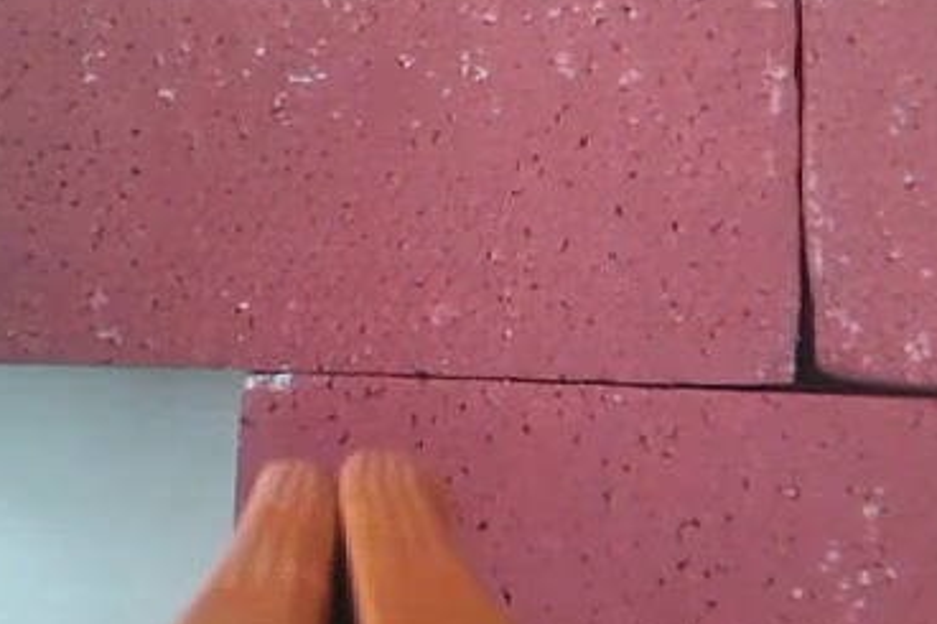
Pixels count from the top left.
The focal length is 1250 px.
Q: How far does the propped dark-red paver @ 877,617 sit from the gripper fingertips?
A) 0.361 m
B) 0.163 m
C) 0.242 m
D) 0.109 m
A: B) 0.163 m
